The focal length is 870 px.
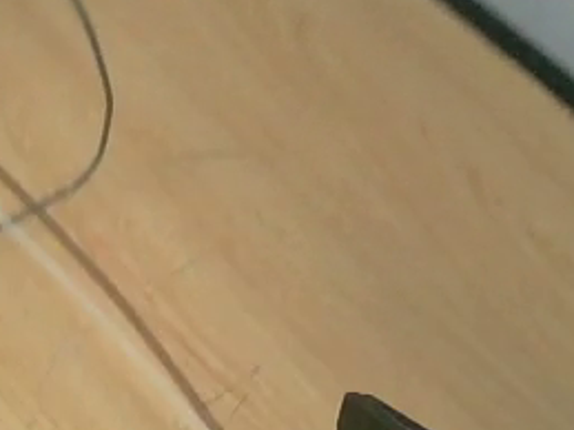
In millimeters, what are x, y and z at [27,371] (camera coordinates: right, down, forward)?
(-115, 69, 373)

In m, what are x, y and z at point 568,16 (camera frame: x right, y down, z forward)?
(0.150, -0.106, 0.513)

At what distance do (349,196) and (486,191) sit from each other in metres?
0.070

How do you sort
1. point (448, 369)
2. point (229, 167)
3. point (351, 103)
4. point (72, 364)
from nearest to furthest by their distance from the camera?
point (72, 364) → point (448, 369) → point (229, 167) → point (351, 103)

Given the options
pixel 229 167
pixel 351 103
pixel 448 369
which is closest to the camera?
pixel 448 369

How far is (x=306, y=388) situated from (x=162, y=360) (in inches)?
2.61

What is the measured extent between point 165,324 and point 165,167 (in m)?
0.084

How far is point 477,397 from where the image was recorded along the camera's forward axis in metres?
0.406

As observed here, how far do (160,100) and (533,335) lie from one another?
216 millimetres

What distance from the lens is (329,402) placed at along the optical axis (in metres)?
0.392

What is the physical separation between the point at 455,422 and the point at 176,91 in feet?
0.702

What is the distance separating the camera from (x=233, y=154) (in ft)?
1.463

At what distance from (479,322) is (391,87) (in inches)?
5.33

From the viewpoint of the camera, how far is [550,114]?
0.490 metres

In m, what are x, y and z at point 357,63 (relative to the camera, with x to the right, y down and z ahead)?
(0.036, -0.080, 0.487)

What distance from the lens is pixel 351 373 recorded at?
1.315 ft

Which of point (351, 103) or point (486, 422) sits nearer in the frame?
point (486, 422)

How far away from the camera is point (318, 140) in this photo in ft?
1.505

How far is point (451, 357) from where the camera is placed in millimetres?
413

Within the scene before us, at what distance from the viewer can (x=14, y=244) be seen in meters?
0.401

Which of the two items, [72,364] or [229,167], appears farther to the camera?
[229,167]

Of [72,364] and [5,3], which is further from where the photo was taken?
[5,3]

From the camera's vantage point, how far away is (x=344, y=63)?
1.591ft
